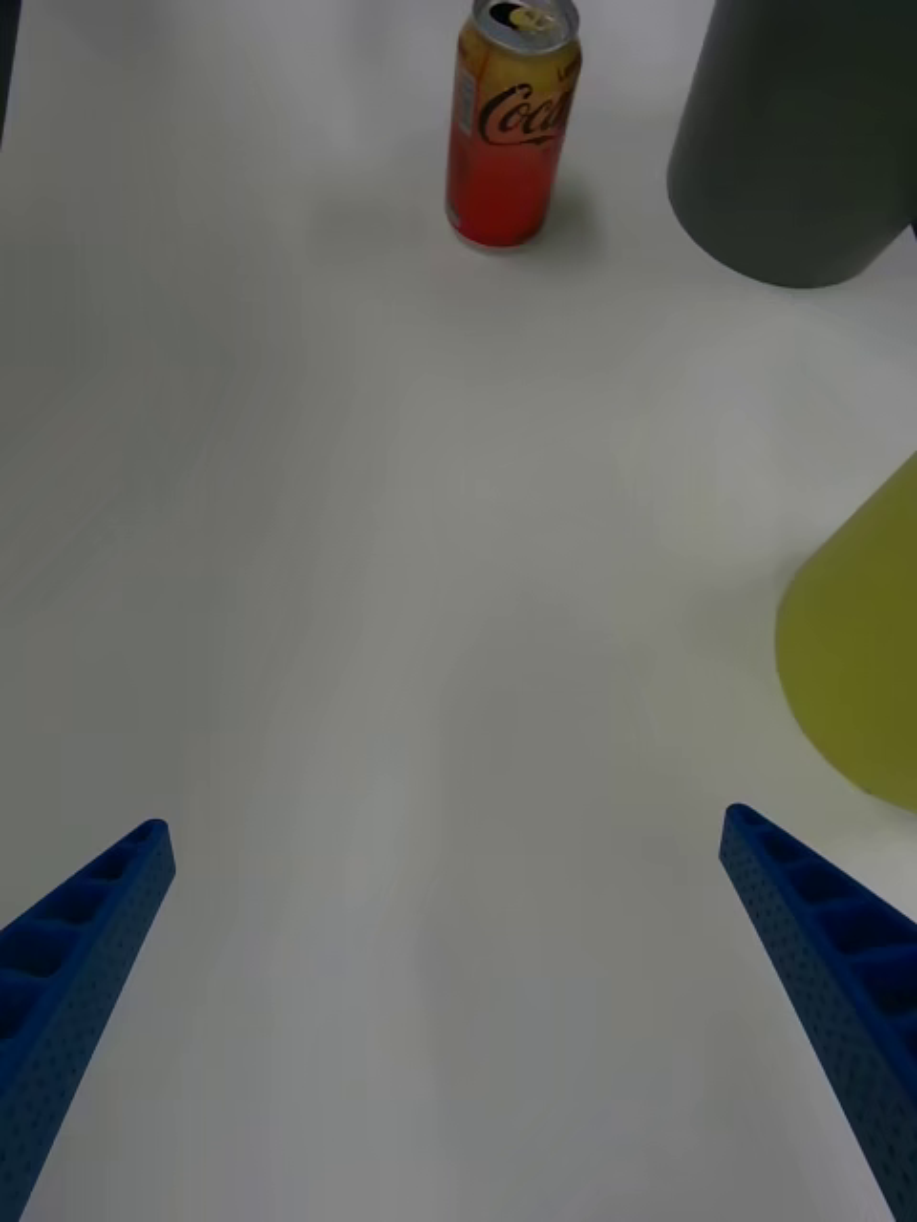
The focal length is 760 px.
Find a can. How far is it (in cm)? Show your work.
Position in the image: (505, 119)
Edges: (450, 118), (567, 127)
Size in the image = √((567 − 450)² + (127 − 118)²) = 117 px
Actual size ≈ 6.1 cm
Distance = focal length × actual size / size in the image = 760 × 6.1 / 117 = 39.6 cm
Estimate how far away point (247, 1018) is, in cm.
30.2
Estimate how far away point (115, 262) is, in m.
0.413
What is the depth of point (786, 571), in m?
0.412
